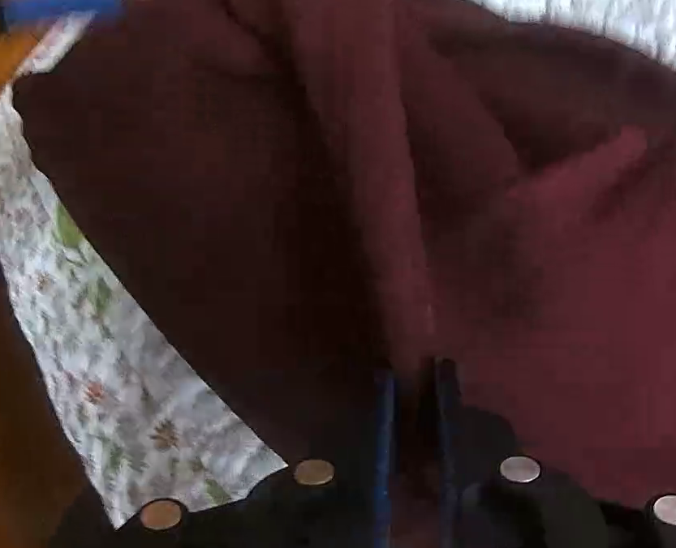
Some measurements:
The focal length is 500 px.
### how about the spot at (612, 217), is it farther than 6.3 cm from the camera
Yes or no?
yes

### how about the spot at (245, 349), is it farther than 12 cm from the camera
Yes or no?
yes

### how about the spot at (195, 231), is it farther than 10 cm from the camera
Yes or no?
yes

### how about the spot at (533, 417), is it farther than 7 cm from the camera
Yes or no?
yes

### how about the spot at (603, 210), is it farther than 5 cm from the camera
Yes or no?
yes

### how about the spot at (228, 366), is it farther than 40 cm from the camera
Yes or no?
no

